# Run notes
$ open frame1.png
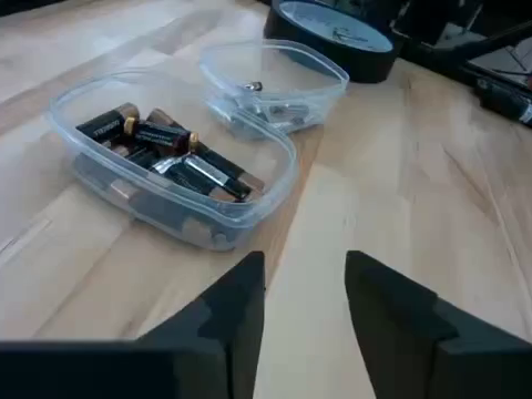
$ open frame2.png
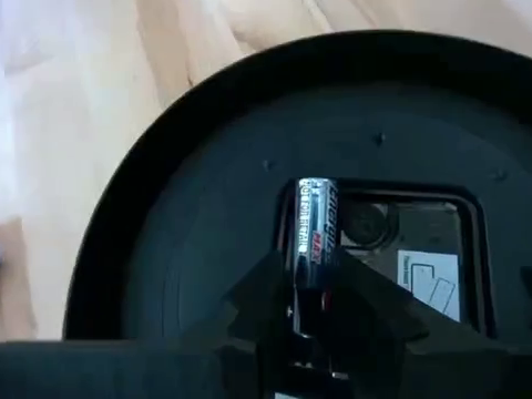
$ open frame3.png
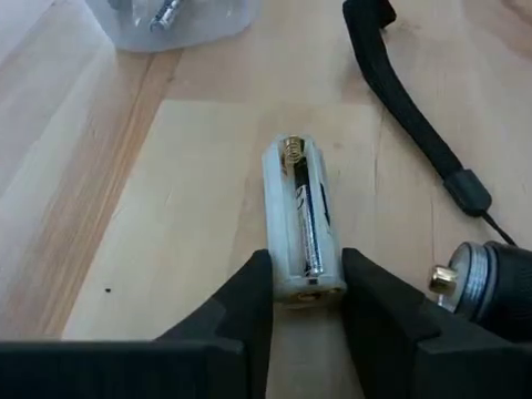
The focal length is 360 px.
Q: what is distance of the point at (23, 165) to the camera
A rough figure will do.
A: 141 mm.
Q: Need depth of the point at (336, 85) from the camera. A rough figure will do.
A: 156 mm.
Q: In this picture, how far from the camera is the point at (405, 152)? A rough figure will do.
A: 134 mm.
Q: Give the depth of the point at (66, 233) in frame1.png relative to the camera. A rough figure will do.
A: 202 mm.
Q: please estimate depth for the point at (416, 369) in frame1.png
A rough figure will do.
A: 63 mm.
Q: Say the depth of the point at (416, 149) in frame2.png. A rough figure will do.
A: 108 mm.
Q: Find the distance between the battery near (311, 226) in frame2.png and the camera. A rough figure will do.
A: 98 mm.
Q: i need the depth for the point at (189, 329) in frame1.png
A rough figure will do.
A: 62 mm.
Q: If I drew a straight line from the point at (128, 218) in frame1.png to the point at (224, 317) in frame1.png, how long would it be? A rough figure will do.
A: 172 mm.
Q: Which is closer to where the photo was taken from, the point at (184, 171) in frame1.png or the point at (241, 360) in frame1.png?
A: The point at (241, 360) in frame1.png.
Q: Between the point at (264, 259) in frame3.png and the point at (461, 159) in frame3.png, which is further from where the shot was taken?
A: The point at (461, 159) in frame3.png.
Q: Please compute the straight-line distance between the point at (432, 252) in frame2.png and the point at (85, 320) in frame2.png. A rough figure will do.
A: 109 mm.
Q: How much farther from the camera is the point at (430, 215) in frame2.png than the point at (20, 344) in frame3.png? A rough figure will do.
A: 61 mm.
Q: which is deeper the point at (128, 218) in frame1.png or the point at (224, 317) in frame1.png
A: The point at (128, 218) in frame1.png.
